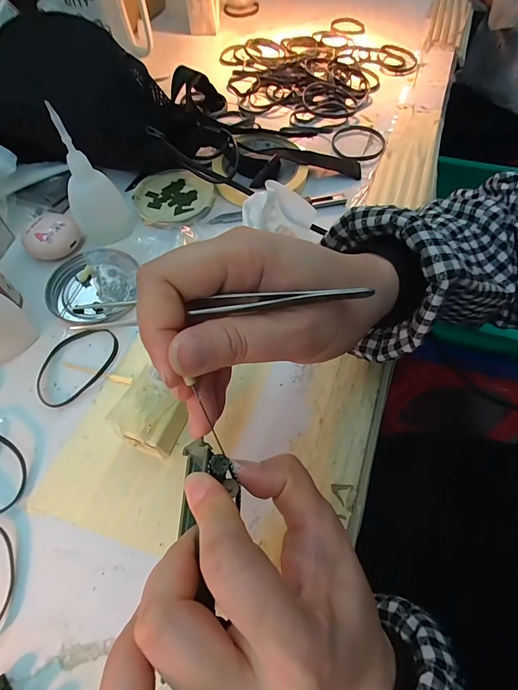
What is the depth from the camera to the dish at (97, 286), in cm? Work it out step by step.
Opposite edges: (45, 287), (136, 287)
Actual size across the line of sight ≈ 7.9 cm
Size in pixels = 136 - 45 = 91 px
Focal length ≈ 360 px
Depth = focal length × actual size / size in pixels = 360 × 7.9 / 91 = 31.3 cm
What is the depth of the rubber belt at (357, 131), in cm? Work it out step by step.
Opposite edges: (331, 143), (385, 143)
Actual size across the line of sight ≈ 6.3 cm
Size in pixels = 385 - 331 = 54 px
Depth = focal length × actual size / size in pixels = 360 × 6.3 / 54 = 42.0 cm
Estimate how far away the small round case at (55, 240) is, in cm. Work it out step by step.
Opposite edges: (21, 237), (82, 237)
Actual size across the line of sight ≈ 5.6 cm
Size in pixels = 82 - 21 = 61 px
Depth = focal length × actual size / size in pixels = 360 × 5.6 / 61 = 33.0 cm
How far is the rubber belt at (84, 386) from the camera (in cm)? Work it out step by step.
Opposite edges: (39, 400), (110, 330)
Actual size across the line of sight ≈ 7.7 cm
Size in pixels = √((110 - 39)² + (400 - 330)²) = 100 px
Depth = focal length × actual size / size in pixels = 360 × 7.7 / 100 = 27.7 cm
